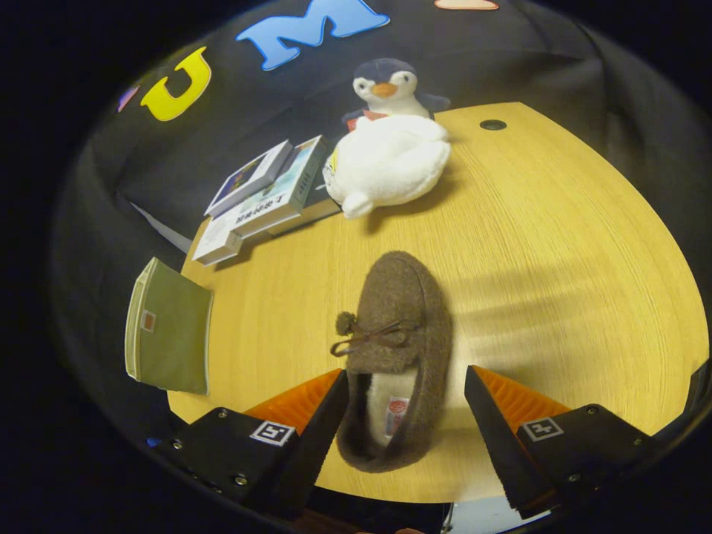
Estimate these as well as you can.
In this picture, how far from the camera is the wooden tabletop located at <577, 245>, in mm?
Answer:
185 mm or so.
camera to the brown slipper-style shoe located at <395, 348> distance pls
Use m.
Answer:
0.180 m.
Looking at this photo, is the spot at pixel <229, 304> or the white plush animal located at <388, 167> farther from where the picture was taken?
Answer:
the spot at pixel <229, 304>
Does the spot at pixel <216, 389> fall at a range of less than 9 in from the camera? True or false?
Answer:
false
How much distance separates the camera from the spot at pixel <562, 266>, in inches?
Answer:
I'd say 7.3 in.
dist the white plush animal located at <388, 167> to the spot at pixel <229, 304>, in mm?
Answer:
400 mm
